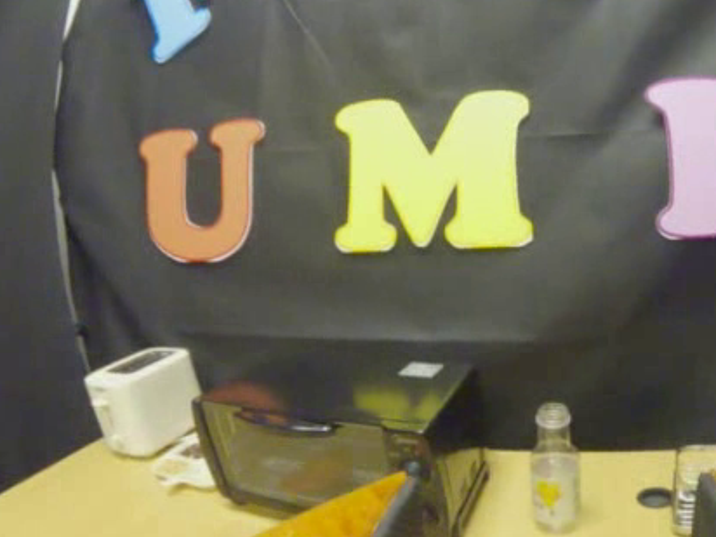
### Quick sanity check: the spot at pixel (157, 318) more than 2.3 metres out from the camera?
no

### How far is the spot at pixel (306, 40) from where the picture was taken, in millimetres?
Around 986 millimetres.

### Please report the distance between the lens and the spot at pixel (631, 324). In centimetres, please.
I'd estimate 79.7 centimetres.

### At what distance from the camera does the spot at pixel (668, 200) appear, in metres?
About 0.752 metres.

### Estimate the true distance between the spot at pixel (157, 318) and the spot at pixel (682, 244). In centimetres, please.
It's about 105.0 centimetres.

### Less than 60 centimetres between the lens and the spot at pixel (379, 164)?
no

